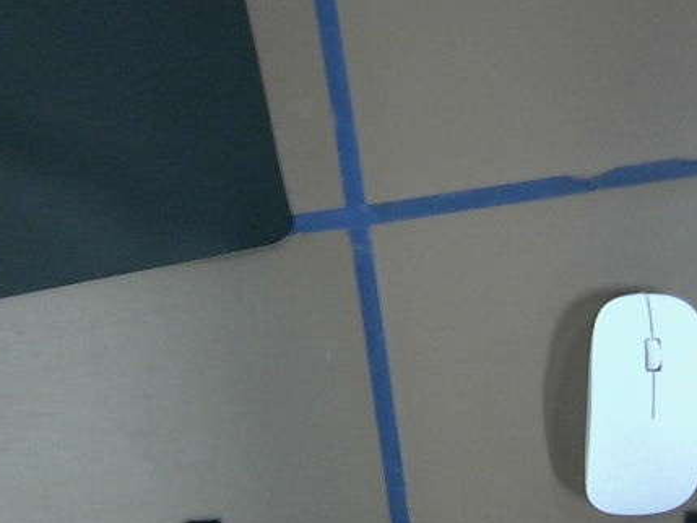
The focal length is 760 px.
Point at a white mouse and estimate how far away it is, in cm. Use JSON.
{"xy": [647, 363], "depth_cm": 35.7}
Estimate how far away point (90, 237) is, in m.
0.358
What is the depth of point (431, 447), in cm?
38.2
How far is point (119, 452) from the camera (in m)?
0.377
